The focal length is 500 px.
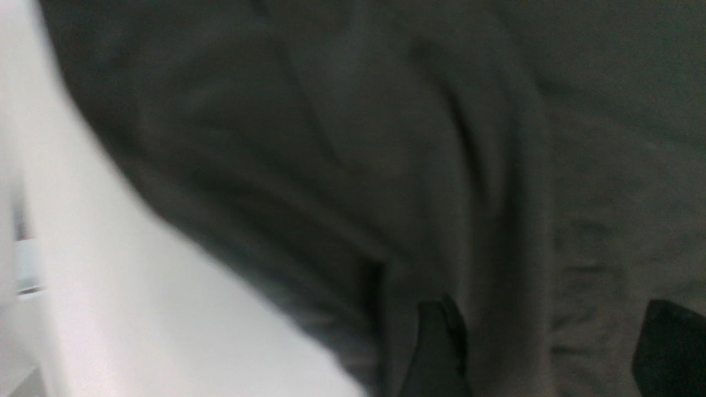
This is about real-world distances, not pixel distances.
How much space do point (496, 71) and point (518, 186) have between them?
0.067m

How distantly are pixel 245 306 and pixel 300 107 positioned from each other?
0.378 ft

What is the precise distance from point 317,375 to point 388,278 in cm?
6.3

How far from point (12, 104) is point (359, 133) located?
19.8cm

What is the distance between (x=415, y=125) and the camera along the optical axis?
0.927 feet

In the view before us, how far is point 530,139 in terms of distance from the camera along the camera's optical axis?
28.0cm

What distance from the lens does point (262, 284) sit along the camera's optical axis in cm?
26.9

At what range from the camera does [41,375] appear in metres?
0.263

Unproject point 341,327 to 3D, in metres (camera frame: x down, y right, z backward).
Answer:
(0.064, -0.012, -0.267)

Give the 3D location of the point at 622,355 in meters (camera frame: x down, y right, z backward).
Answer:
(0.077, 0.135, -0.262)

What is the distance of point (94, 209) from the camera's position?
27.6 cm

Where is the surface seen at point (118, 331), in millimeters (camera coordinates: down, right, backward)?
(65, -130, -267)

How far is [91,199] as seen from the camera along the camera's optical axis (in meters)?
0.277

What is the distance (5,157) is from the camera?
281 mm

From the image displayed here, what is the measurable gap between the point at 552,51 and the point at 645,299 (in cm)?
14.7

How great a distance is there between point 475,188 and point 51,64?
0.250 metres

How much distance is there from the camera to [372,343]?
0.266 metres

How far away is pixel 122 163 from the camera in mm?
277
